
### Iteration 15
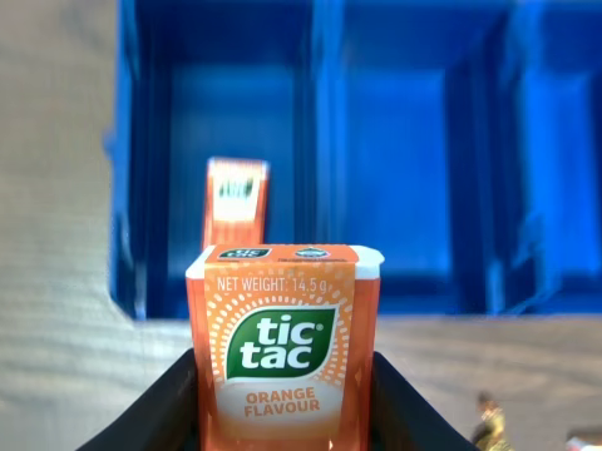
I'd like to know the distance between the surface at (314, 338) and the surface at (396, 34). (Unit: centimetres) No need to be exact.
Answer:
around 21 cm
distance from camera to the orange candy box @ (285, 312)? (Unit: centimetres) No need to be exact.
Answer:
around 7 cm

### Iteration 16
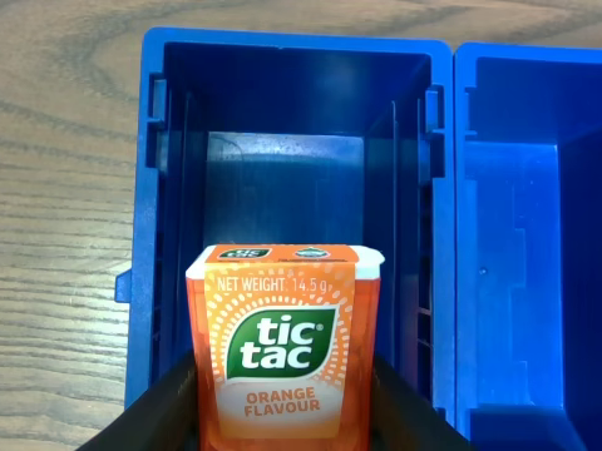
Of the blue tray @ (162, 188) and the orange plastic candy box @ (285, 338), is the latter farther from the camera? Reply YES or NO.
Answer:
NO
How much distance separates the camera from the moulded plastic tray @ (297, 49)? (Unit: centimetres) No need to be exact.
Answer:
around 13 cm
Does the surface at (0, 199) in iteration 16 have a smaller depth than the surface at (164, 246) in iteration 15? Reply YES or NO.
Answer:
YES
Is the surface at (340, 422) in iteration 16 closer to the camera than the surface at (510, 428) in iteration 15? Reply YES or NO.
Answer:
YES
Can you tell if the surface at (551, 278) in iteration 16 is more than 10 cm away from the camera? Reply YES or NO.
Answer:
YES
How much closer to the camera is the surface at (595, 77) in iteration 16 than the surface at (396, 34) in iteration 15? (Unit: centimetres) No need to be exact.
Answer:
9 cm
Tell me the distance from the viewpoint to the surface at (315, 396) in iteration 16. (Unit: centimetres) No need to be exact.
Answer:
around 8 cm
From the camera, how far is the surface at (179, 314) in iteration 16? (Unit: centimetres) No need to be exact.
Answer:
around 15 cm
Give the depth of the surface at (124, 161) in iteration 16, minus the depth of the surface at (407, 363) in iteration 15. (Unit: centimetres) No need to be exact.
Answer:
-6 cm
